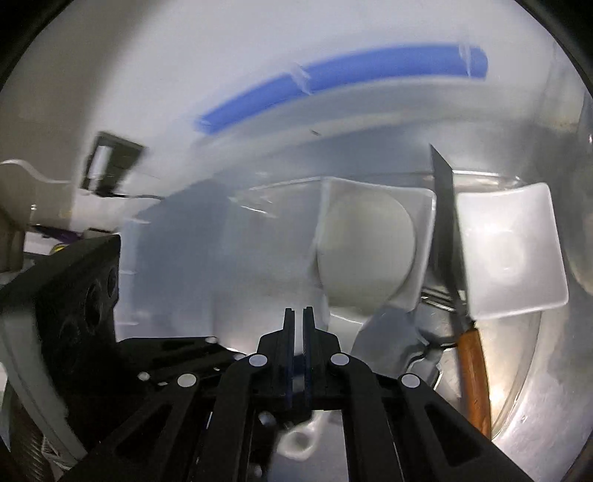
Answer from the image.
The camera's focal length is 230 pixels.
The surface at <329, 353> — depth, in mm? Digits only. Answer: 86
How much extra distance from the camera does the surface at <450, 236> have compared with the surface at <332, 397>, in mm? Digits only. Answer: 105
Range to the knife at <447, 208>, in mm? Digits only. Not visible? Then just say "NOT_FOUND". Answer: 168
